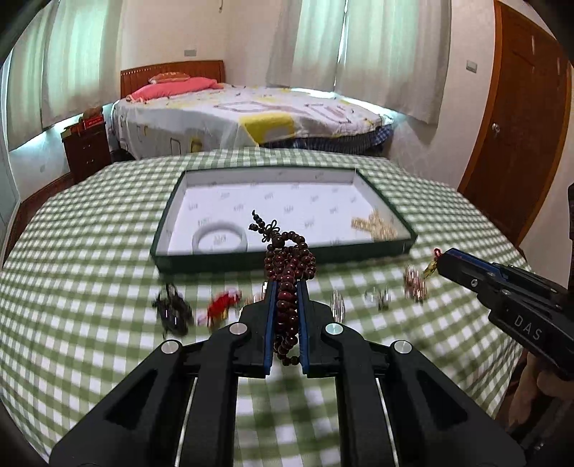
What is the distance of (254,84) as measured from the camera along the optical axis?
2128 millimetres

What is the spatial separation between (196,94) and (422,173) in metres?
1.920

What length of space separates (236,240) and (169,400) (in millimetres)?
236

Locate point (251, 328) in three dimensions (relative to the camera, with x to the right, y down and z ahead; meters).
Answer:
(-0.014, 0.038, 0.080)

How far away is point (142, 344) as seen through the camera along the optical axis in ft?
0.504

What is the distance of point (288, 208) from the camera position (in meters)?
0.343

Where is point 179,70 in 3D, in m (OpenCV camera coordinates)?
(-1.243, -1.863, 1.828)

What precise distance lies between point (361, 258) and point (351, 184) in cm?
21.3

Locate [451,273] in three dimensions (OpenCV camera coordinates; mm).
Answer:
(124, 32, 131)

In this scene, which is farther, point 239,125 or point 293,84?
point 293,84

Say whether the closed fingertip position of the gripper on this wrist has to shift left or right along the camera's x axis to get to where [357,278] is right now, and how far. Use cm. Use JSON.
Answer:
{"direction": "right", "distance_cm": 8.3}

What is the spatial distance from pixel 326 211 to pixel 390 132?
57.51 inches

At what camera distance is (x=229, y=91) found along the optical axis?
1502 mm

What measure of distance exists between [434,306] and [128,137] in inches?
73.39

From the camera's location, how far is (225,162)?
1.526 feet

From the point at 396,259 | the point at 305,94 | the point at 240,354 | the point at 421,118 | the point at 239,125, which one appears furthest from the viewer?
the point at 305,94

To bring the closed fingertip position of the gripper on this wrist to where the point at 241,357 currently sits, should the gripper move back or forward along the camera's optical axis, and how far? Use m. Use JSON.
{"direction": "back", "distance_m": 0.064}

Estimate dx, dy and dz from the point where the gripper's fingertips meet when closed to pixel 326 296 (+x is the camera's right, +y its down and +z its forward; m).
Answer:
(0.042, 0.034, 0.094)

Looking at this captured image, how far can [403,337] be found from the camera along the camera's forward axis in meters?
0.187

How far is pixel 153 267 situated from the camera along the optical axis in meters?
0.227

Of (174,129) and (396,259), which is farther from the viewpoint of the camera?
(174,129)

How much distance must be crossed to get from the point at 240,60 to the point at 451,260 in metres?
2.949

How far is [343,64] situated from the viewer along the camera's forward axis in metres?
1.418

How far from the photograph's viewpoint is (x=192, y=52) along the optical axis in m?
1.832

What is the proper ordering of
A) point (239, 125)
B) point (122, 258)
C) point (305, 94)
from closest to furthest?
point (122, 258) < point (239, 125) < point (305, 94)

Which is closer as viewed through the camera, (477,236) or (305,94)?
(477,236)

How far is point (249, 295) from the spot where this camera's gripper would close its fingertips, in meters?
0.100
